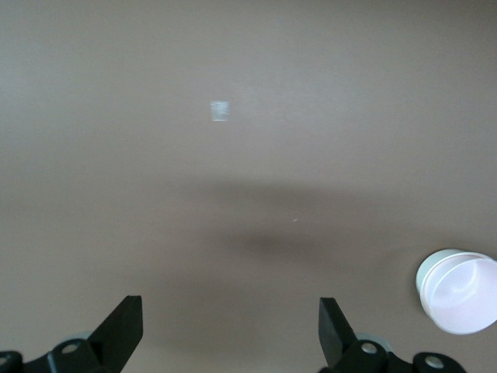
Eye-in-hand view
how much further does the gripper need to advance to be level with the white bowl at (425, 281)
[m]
0.276 metres forward.
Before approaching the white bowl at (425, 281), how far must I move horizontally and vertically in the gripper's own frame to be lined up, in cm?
It's 27.2 centimetres to the right and 10.0 centimetres down.
